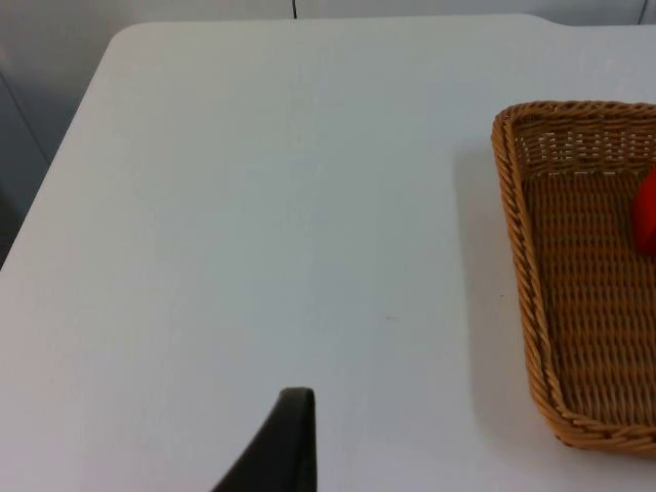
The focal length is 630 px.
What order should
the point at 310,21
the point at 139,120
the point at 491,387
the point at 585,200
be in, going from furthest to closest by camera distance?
the point at 310,21, the point at 139,120, the point at 585,200, the point at 491,387

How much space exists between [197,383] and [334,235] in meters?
0.165

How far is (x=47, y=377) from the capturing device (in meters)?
0.446

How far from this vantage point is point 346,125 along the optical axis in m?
0.612

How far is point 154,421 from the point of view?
422 mm

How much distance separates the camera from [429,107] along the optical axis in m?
0.624

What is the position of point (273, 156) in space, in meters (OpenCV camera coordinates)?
(-0.055, -0.095, 0.587)

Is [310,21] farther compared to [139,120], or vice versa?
[310,21]

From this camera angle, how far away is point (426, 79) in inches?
25.78

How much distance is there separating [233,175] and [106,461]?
0.269 metres

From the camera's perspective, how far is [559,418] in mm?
348

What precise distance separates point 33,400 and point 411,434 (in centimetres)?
25.8

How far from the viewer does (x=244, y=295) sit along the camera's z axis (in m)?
0.485

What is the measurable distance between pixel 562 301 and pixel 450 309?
3.11 inches

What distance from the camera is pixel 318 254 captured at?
0.508 metres

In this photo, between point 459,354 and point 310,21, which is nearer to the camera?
point 459,354

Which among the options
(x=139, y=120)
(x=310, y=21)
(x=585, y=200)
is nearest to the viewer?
(x=585, y=200)

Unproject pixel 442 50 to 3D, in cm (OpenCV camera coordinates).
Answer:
(12.0, -22.5, 68.7)

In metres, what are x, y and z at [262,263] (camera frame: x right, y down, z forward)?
(-0.056, 0.005, 0.504)

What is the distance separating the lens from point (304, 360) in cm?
44.8

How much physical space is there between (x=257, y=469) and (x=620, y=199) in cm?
47.8

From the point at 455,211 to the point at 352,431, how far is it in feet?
0.703

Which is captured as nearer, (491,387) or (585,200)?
(491,387)
